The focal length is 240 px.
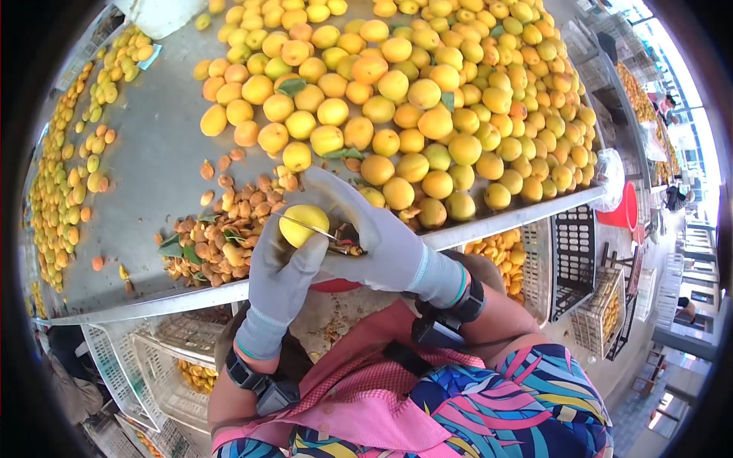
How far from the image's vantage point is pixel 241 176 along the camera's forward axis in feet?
1.032

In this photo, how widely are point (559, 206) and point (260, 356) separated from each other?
1.809 ft

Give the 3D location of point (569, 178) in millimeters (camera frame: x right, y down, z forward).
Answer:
(374, -113, 332)

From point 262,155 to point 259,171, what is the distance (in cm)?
2.7

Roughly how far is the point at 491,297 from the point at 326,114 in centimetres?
32.4

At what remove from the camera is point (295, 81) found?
271 millimetres

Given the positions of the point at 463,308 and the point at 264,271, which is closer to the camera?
the point at 264,271

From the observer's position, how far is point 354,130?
29.6 centimetres

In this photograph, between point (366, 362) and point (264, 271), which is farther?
point (366, 362)

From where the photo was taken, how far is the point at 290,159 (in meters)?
0.292

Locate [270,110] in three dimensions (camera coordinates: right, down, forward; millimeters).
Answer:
(-151, -181, 273)

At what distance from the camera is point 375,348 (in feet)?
1.323

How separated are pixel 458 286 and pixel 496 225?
0.159 metres

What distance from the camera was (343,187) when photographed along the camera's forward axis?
0.200 m

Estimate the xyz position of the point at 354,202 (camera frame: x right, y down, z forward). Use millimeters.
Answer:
(-20, -30, 200)

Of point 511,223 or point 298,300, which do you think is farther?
point 511,223

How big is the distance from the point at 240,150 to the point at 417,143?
269mm

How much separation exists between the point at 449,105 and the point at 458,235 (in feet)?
0.676

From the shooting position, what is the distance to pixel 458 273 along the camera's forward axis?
23.4 centimetres

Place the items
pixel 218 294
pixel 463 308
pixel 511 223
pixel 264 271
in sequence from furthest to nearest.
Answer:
pixel 511 223 > pixel 218 294 > pixel 463 308 > pixel 264 271

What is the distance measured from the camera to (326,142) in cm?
29.3

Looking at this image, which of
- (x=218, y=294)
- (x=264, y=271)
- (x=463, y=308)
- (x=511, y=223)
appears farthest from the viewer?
(x=511, y=223)

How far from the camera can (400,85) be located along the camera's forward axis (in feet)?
0.885
